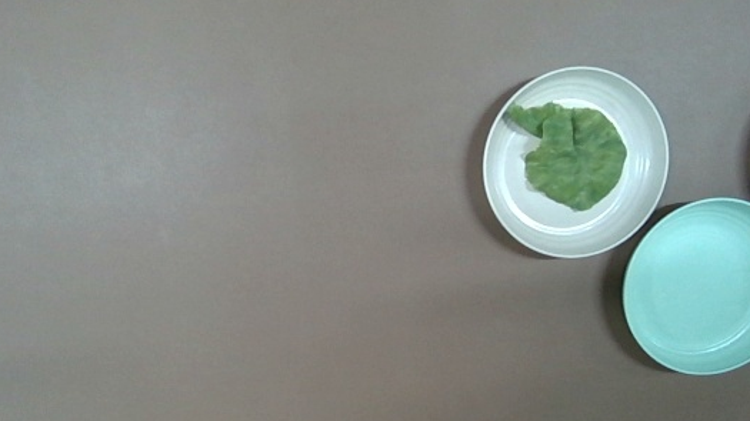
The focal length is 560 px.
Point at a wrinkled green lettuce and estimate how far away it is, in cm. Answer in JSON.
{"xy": [575, 167], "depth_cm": 58.9}
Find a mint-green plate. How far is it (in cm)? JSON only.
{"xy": [709, 276], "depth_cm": 62.0}
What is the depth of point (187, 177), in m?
0.590
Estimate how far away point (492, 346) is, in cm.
63.0
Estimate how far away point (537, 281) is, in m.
0.621
